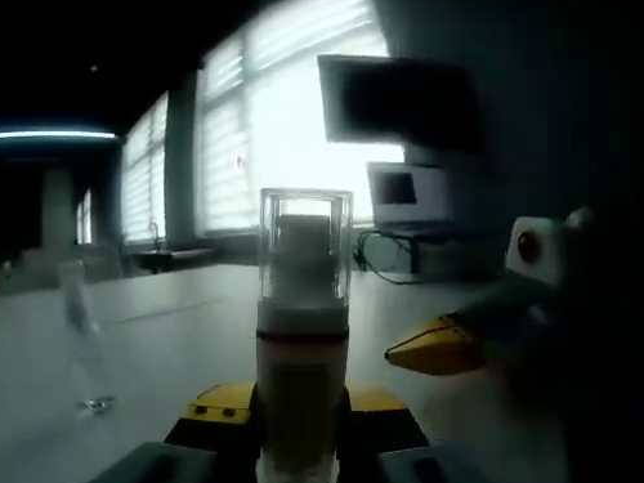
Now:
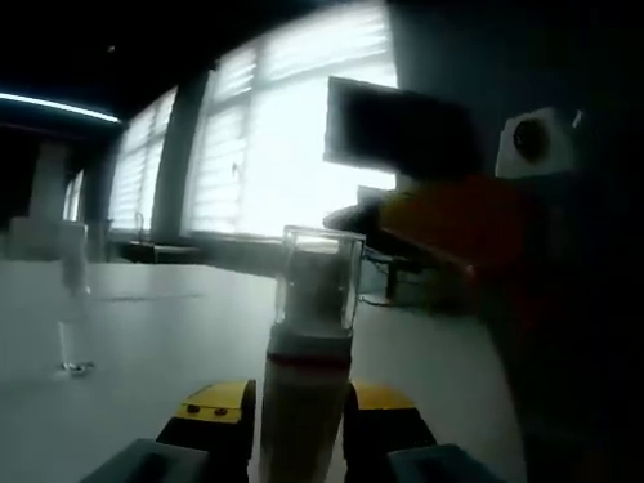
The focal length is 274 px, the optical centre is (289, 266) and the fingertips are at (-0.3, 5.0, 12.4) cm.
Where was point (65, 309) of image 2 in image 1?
[76, 349]
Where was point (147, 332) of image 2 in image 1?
[168, 352]
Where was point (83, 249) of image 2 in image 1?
[80, 286]
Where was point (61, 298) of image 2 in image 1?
[71, 337]
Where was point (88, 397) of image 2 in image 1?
[111, 432]
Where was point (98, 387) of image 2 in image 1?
[120, 420]
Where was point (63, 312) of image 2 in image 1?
[75, 352]
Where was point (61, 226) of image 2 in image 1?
[59, 265]
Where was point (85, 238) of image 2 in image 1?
[84, 272]
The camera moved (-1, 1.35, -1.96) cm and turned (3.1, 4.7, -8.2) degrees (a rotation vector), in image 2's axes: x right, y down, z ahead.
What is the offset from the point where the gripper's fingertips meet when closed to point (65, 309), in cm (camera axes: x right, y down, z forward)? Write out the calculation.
Same point in image 1: (76, 349)
Lens distortion: too large to triangulate
Depth: about 16.5 cm
Right of the camera: about -18.3 cm
Down from the camera: about 3.5 cm
From the fingertips = (right, down, depth) - fingertips = (-18.3, 3.5, 16.5) - (-0.3, 5.0, 12.4) = (-18.0, -1.5, 4.1) cm
Between the fingers? no
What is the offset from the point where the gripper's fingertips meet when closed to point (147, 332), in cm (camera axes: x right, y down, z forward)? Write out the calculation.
Same point in image 1: (168, 352)
Lens distortion: too large to triangulate
Depth: about 29.6 cm
Right of the camera: about -17.4 cm
Down from the camera: about 8.1 cm
From the fingertips = (right, down, depth) - fingertips = (-17.4, 8.1, 29.6) - (-0.3, 5.0, 12.4) = (-17.1, 3.1, 17.2) cm
Between the fingers? no
